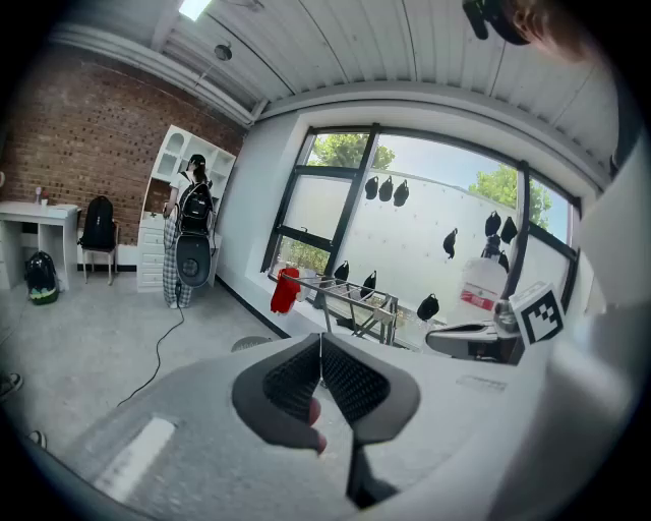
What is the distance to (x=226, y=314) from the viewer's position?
1499mm

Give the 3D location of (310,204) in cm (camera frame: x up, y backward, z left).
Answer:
(66.6, -178.4, 12.6)

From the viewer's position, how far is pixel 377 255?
145.1 centimetres

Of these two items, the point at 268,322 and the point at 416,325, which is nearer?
the point at 416,325

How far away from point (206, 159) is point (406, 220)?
8.309 feet

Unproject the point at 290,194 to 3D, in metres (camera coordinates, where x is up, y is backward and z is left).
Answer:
(0.840, -1.894, 0.401)

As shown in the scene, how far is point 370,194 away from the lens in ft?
4.78

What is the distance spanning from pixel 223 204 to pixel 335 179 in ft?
5.91

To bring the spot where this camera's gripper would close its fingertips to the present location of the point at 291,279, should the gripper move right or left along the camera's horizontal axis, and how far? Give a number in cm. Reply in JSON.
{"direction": "left", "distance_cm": 19.1}

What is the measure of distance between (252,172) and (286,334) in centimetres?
209.0

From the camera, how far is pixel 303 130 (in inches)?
66.97

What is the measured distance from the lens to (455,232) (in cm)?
111.6

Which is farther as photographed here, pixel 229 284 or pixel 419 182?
pixel 229 284

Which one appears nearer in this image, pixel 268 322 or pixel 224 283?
pixel 268 322

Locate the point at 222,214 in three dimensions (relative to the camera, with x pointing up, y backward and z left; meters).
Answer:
(0.714, -2.135, 1.560)

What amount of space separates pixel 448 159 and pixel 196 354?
9.307ft

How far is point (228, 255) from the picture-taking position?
1.98 m

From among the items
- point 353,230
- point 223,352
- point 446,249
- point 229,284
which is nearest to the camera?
point 223,352

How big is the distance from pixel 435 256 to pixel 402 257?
1.015ft

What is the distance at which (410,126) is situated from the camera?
1199mm

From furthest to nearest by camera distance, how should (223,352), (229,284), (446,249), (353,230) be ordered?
(229,284) → (353,230) → (446,249) → (223,352)

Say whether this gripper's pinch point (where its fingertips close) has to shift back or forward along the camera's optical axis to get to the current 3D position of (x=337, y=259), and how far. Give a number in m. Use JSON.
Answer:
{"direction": "forward", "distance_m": 1.470}

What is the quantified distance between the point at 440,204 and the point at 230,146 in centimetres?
295.7

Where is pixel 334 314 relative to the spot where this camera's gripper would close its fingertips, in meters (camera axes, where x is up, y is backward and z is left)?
(-0.538, -1.464, -0.129)

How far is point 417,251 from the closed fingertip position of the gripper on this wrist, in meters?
1.47

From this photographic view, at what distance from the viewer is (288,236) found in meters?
1.87

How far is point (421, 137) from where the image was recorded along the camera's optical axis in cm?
119.7
